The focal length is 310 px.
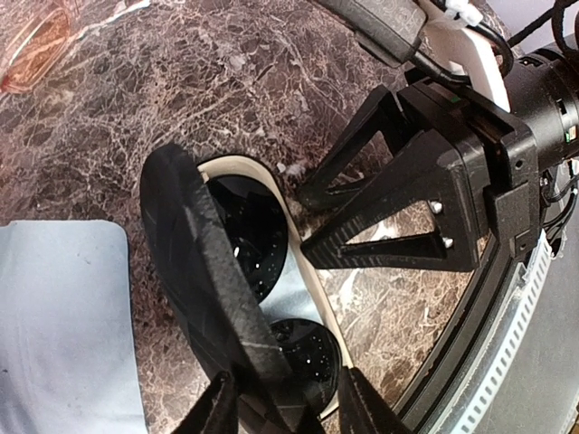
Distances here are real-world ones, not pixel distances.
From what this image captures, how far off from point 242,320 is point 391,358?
0.16m

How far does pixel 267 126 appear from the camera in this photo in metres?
0.18

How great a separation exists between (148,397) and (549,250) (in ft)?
1.42

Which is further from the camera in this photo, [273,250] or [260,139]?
[260,139]

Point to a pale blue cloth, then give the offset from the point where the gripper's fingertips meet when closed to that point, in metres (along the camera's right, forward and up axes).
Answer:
(64, 334), offset (-0.120, 0.040, -0.009)

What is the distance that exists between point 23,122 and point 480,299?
367 millimetres

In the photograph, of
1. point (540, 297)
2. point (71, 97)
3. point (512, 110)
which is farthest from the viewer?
point (540, 297)

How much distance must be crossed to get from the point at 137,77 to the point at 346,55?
0.15m

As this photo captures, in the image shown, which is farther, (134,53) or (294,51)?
(294,51)

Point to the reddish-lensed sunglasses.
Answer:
(32,45)

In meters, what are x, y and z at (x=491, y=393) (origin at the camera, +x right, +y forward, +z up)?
(0.207, 0.224, -0.174)

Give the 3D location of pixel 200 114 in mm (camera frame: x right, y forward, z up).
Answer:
(-48, 171, 61)

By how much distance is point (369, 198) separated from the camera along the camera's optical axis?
0.12 meters

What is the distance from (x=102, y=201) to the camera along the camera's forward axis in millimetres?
148

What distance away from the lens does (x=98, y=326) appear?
0.457 feet

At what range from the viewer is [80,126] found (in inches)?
5.80

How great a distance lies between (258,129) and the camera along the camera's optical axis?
18.1 centimetres

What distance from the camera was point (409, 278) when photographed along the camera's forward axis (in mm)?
204

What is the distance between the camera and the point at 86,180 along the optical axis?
146 millimetres
